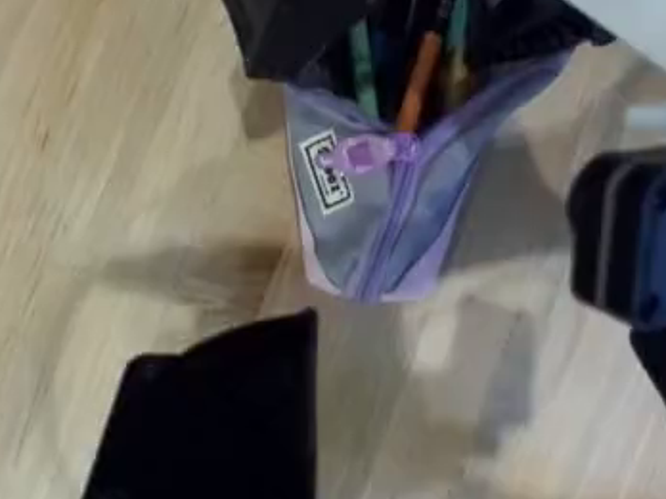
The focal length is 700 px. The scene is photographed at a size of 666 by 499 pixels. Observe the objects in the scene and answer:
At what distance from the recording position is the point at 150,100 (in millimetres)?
395

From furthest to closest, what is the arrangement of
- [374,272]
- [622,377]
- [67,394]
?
[622,377], [67,394], [374,272]

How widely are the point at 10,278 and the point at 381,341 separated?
20.9cm

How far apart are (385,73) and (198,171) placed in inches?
4.61

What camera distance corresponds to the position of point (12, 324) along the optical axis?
378mm

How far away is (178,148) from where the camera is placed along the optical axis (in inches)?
15.52

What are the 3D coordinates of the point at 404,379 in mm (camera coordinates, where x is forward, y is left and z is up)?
(393, -41, -74)

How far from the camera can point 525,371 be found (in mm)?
398

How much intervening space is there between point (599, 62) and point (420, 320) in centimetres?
18.6

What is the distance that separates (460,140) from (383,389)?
5.80 inches

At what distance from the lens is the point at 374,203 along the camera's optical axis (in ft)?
1.111

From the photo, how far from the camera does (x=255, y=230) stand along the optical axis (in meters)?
0.393

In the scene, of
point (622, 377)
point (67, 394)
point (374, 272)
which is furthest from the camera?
point (622, 377)

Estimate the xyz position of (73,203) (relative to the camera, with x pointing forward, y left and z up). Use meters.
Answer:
(0.387, 0.144, 0.025)

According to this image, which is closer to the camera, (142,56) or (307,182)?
(307,182)

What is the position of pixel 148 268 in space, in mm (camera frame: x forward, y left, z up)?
(387, 103, -11)

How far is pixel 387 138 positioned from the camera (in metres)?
0.330

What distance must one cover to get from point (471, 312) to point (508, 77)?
0.438 ft

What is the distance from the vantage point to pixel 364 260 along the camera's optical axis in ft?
1.140

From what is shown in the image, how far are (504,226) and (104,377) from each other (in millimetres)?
241

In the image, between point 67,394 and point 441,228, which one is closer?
point 441,228

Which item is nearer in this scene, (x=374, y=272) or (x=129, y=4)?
(x=374, y=272)

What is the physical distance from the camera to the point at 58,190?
38.7 centimetres
